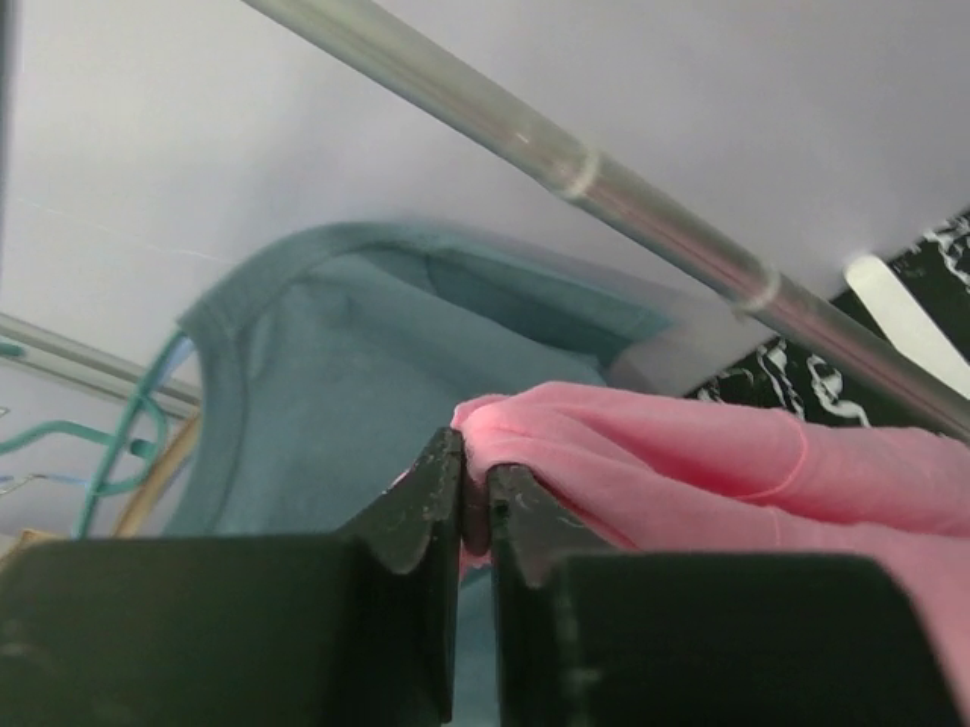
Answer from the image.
depth to the silver metal clothes rail located at [355, 31]	17.7 cm
the silver metal clothes rail located at [355, 31] lateral side	left
